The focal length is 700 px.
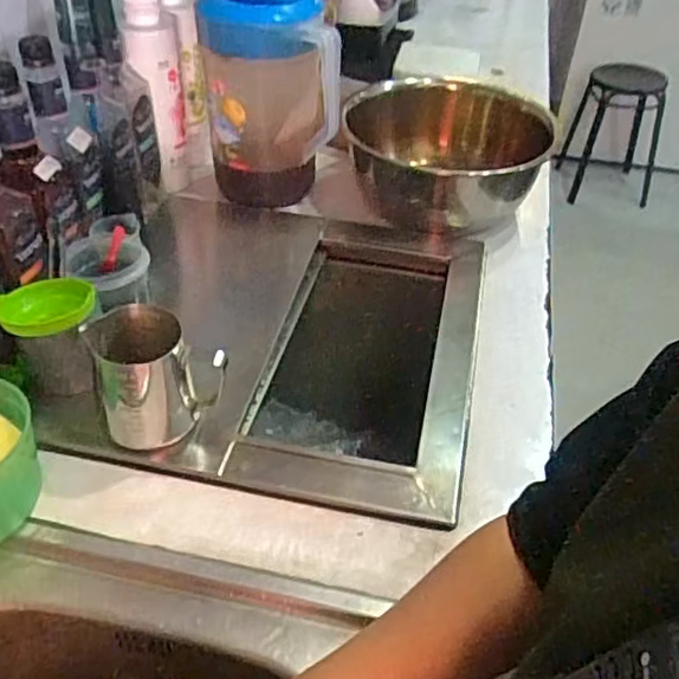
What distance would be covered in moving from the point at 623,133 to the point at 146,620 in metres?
2.644

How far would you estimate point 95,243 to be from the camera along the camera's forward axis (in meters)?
0.753

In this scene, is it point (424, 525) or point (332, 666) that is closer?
point (332, 666)

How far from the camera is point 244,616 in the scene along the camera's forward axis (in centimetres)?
53.6

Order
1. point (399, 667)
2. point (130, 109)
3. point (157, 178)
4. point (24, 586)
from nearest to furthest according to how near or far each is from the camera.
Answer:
point (399, 667)
point (24, 586)
point (130, 109)
point (157, 178)

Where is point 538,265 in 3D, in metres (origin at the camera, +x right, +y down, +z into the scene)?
(0.256, -0.095, 0.905)

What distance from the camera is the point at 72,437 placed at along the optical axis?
2.127 ft

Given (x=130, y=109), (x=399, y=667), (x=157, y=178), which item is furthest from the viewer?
(x=157, y=178)

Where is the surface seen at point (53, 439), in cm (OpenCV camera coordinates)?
(-26.3, 9.2, 64.9)

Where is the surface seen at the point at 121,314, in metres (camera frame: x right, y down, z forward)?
(-0.187, -0.022, 0.604)

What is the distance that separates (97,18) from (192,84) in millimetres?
188

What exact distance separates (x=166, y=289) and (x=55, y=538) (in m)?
0.326

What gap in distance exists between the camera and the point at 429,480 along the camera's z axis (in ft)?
2.057

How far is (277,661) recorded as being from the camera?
1.692ft

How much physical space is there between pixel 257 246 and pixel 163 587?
46.2 centimetres

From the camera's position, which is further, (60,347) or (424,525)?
(60,347)

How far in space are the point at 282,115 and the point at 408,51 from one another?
0.609 metres

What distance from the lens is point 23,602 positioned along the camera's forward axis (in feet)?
1.773

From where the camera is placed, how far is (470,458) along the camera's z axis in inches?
25.63

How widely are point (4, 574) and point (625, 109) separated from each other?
2703 millimetres

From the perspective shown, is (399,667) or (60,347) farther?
(60,347)

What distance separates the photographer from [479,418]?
690 mm

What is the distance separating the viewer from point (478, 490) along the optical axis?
0.624m
